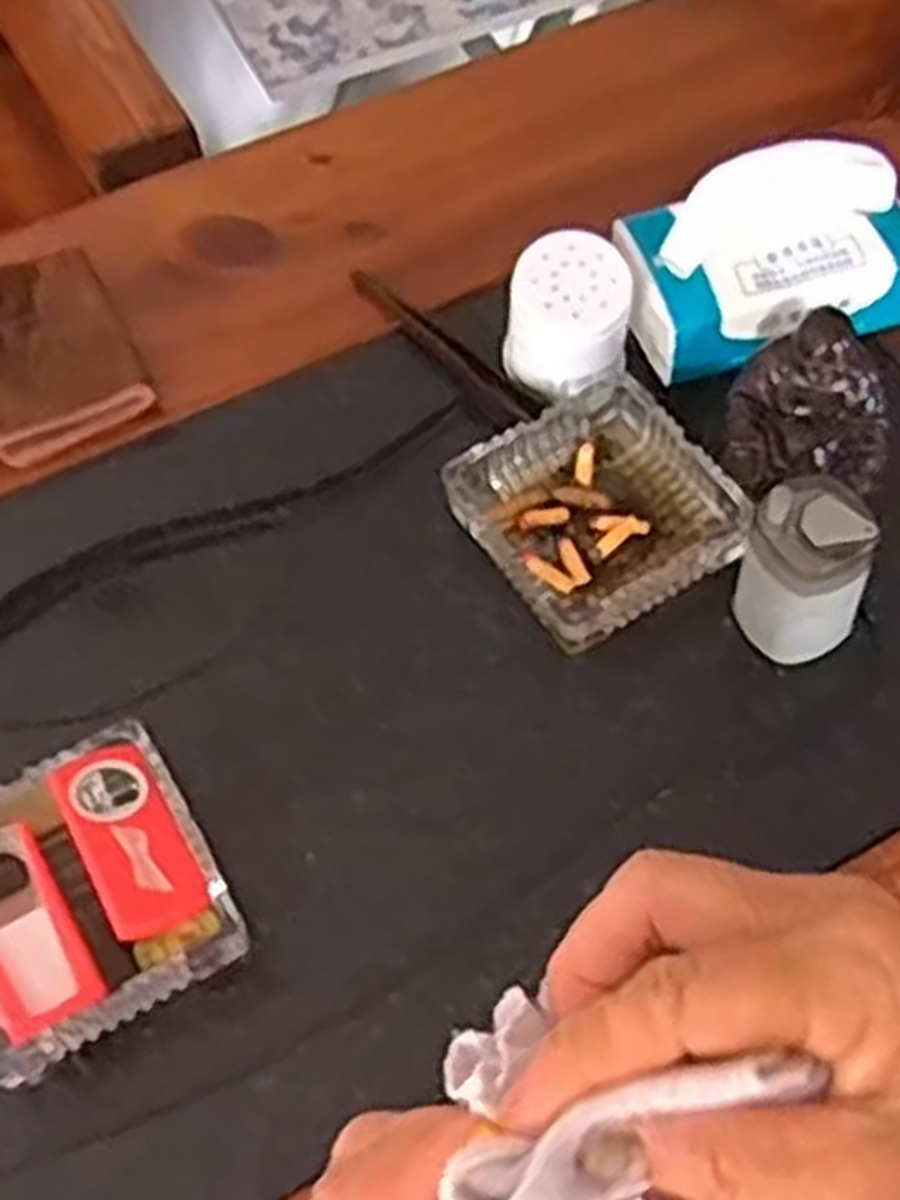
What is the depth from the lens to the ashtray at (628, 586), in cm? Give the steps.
Edges: (496, 569), (698, 446)
True span parallel to the image plane ≈ 12.2 cm
Apparent span = √((698 − 496)² + (569 − 446)²) = 237 px
Focal length ≈ 1290 px
Depth = focal length × true span ÷ apparent span = 1290 × 12.2 ÷ 237 = 66.4 cm
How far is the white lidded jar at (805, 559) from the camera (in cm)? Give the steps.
Edges: (829, 477), (780, 666)
True span parallel to the image plane ≈ 9.3 cm
Apparent span = √((829 − 780)² + (666 − 477)²) = 195 px
Depth = focal length × true span ÷ apparent span = 1290 × 9.3 ÷ 195 = 61.5 cm
